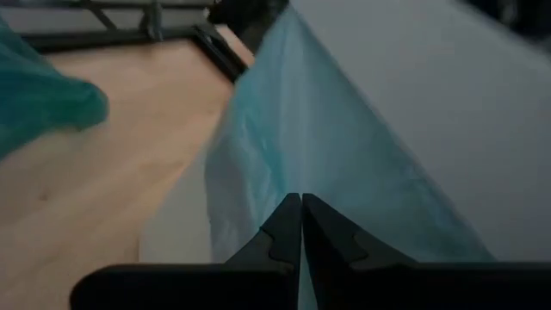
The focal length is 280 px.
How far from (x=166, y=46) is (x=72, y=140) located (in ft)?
0.933

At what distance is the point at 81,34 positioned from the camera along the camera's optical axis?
0.388 meters

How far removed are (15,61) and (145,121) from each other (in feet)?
0.479

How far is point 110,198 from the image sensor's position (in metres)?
0.298

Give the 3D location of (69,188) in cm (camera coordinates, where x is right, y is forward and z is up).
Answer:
(-20.8, 27.6, -3.1)

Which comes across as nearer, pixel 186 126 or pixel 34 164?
pixel 34 164

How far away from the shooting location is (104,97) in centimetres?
31.6

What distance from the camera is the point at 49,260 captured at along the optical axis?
0.772 ft

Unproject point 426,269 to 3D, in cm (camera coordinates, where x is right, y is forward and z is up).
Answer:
(1.9, 3.5, -1.4)

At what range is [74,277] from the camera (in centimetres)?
24.0

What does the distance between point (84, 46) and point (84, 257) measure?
29.8cm

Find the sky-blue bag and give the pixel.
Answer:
(293, 129)

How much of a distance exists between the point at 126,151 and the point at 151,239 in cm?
11.9

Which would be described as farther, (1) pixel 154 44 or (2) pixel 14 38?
(1) pixel 154 44

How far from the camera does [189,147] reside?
0.413 metres

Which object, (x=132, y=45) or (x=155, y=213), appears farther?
(x=132, y=45)

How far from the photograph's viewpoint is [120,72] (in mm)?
408

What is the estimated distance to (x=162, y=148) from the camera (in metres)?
0.379
